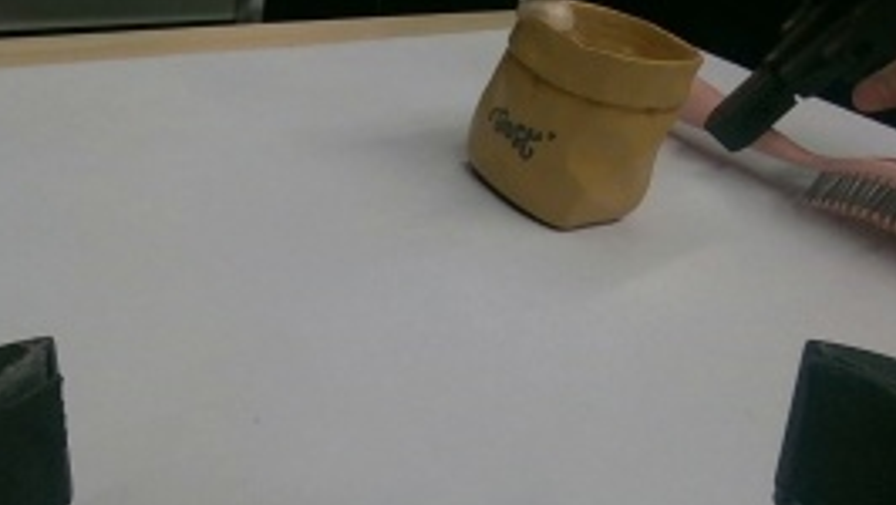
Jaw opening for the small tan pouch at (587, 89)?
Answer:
about 3.0in
